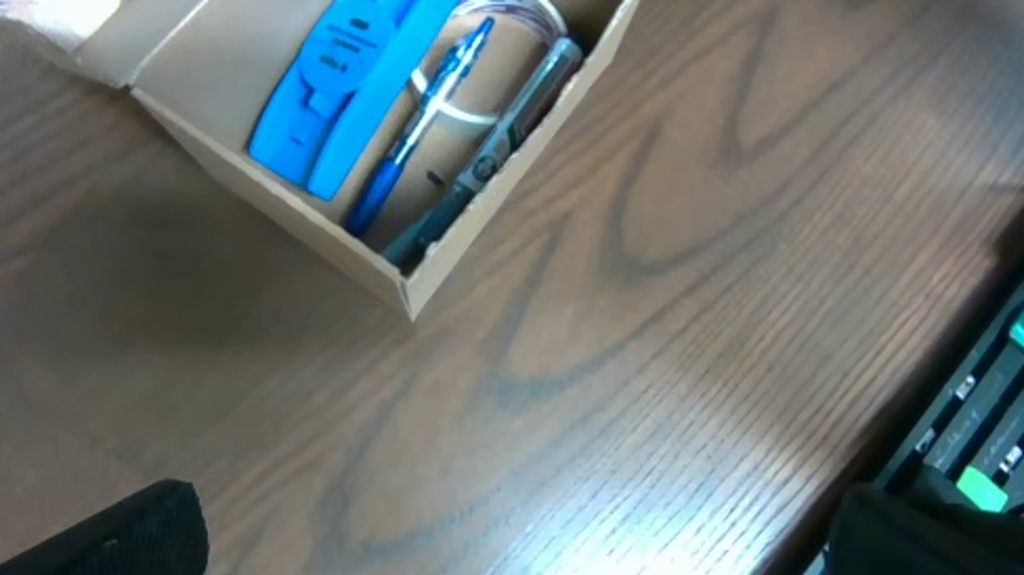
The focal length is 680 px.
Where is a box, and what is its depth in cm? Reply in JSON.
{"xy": [204, 13], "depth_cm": 27.5}
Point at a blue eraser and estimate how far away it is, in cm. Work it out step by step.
Pixel: (368, 45)
Endpoints: (316, 28), (404, 85)
Apparent size = √((404 − 316)² + (85 − 28)²) = 105 px
Real size ≈ 5.3 cm
Distance = focal length × real size / apparent size = 680 × 5.3 / 105 = 34.3 cm
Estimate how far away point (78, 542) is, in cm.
7.2
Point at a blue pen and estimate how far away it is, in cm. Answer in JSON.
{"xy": [456, 61], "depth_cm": 36.6}
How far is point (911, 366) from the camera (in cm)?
37.4
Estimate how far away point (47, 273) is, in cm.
34.8
